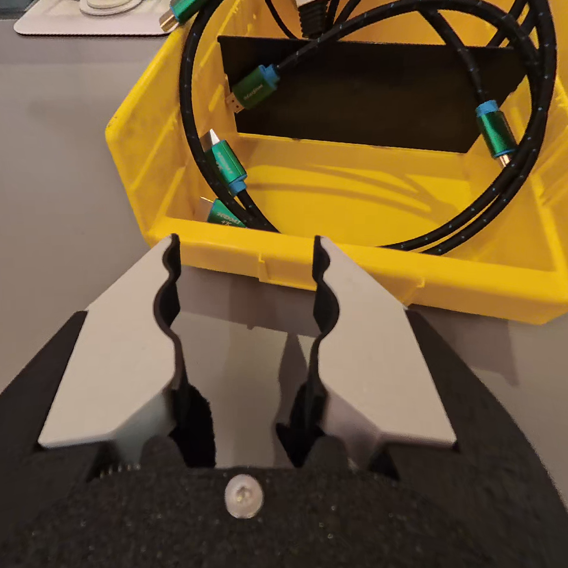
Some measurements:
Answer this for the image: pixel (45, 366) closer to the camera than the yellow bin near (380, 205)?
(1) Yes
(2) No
(1)
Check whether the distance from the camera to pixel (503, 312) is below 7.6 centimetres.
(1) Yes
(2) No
(2)
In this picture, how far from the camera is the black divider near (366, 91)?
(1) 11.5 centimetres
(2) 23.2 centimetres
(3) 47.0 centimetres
(2)
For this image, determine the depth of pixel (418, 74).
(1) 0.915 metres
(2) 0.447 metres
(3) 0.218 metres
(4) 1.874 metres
(3)
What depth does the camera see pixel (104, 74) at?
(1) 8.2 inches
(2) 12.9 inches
(2)
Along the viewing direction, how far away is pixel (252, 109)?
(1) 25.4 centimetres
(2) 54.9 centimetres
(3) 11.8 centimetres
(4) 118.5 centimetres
(1)
